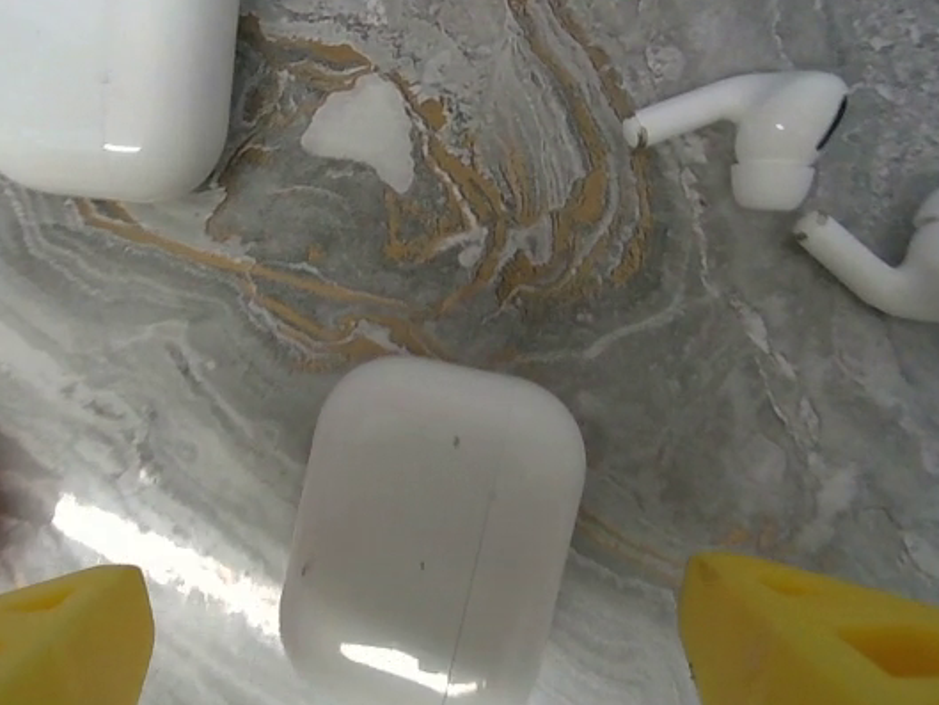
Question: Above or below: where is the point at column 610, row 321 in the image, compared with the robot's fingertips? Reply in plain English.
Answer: The point at column 610, row 321 appears above the robot's fingertips in the image.

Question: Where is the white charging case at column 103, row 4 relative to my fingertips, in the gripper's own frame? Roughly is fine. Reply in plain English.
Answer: The hand-frame displacement from the fingertips to the white charging case at column 103, row 4 is 5 cm to the left, 7 cm up and 5 cm forward.

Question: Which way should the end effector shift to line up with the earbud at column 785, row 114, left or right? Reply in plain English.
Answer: The lateral correction needed for the earbud at column 785, row 114 is to the right.

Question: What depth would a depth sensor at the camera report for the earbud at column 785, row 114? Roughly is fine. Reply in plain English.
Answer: In camera coordinates, the earbud at column 785, row 114 has a depth of 11 cm.

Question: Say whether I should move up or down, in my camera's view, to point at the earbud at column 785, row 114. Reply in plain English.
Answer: Pointing the TCP at the earbud at column 785, row 114 means moving it in the image up.

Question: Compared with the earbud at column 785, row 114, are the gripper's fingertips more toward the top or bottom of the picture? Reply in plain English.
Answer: The gripper's fingertips are closer to the bottom edge than the earbud at column 785, row 114.

